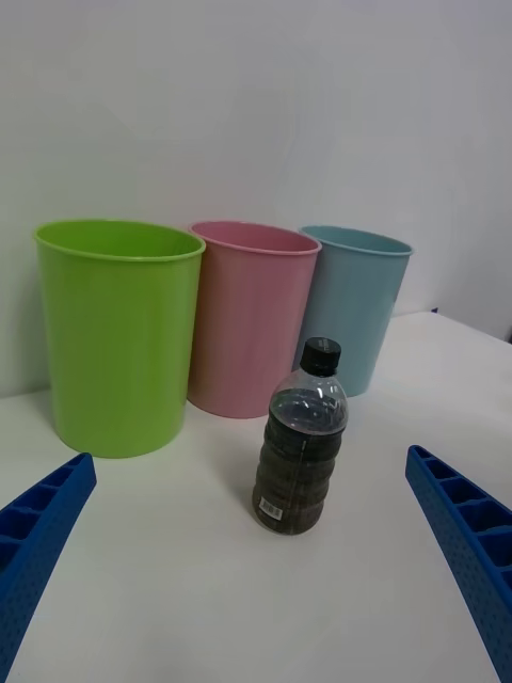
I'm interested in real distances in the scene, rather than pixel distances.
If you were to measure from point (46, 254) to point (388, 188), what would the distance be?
0.614m

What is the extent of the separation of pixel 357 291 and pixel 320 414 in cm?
26.1

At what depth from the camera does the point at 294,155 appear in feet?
1.998

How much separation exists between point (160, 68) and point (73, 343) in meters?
0.316

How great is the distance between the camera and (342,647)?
30.0cm

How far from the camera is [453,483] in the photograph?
131mm

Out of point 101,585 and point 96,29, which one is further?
point 96,29

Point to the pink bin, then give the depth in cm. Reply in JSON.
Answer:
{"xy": [252, 314], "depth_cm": 48.1}

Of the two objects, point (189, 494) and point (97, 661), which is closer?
point (97, 661)

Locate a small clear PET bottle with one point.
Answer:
[301,439]

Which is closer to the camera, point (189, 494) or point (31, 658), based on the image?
point (31, 658)

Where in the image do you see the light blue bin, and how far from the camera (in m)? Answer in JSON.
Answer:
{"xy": [356, 303], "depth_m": 0.562}

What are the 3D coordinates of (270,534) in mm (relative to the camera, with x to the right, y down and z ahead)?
(15, 177, 388)

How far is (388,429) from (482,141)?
678mm

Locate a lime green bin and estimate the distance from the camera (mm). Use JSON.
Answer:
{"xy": [116, 332], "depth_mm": 384}

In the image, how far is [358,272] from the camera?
21.29 inches

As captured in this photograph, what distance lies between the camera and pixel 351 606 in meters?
0.329

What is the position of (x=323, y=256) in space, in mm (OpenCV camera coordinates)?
(90, -113, 546)

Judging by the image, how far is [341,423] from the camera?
349 mm

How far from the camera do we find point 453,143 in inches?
31.91

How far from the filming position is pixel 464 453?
0.541 m
